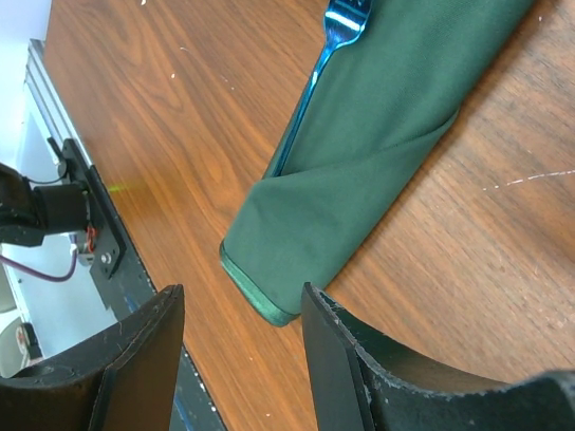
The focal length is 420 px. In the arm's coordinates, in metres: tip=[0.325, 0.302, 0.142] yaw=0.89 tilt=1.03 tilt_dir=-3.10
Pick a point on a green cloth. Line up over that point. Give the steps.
Green cloth: at (392, 89)
Where the gripper would land: (410, 248)
Gap right in the image: about -0.007 m
Gap up in the image: about 0.085 m
Image right, in the arm's axes = (cos(yaw), sin(yaw)) = (cos(0.89), sin(0.89)) = (0.629, 0.777)
Image up, in the arm's axes = (-sin(yaw), cos(yaw)) = (-0.777, 0.629)
Move = gap right * image right + gap up * image up = -0.007 * (0.629, 0.777) + 0.085 * (-0.777, 0.629) = (-0.070, 0.048) m
Target = tip + move = (0.325, 0.302) + (-0.070, 0.048) = (0.255, 0.350) m
Length of the move = sqrt((-0.070)^2 + 0.048^2) = 0.085 m
Lined up to begin with (within 0.02 m)? 0.085 >= 0.02, so no
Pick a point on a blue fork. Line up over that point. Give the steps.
Blue fork: at (346, 17)
Where the gripper would land: (410, 248)
Gap right in the image: about -0.022 m
Gap up in the image: about 0.117 m
Image right, in the arm's axes = (cos(yaw), sin(yaw)) = (cos(0.89), sin(0.89)) = (0.629, 0.777)
Image up, in the arm's axes = (-sin(yaw), cos(yaw)) = (-0.777, 0.629)
Move = gap right * image right + gap up * image up = -0.022 * (0.629, 0.777) + 0.117 * (-0.777, 0.629) = (-0.105, 0.056) m
Target = tip + move = (0.325, 0.302) + (-0.105, 0.056) = (0.220, 0.358) m
Length of the move = sqrt((-0.105)^2 + 0.056^2) = 0.119 m
Lined up to begin with (within 0.02 m)? 0.119 >= 0.02, so no
